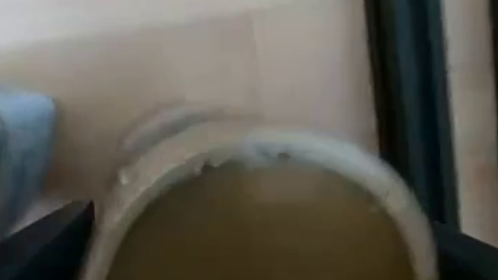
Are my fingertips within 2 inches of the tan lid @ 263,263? yes
